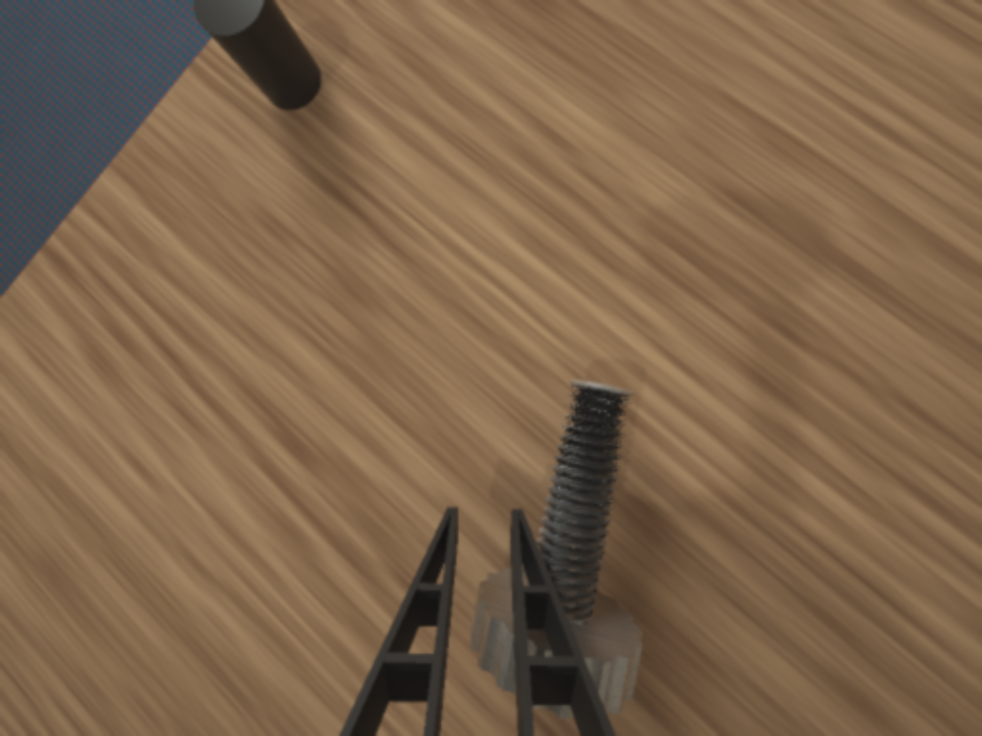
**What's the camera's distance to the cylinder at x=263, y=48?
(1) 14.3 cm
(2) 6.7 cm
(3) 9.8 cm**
1

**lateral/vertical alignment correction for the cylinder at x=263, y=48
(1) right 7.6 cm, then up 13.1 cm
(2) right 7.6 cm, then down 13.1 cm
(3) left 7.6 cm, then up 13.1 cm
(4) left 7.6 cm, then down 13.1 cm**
3

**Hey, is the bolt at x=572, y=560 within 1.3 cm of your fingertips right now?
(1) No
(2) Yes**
1

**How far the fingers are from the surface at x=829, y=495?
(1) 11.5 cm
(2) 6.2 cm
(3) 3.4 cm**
1

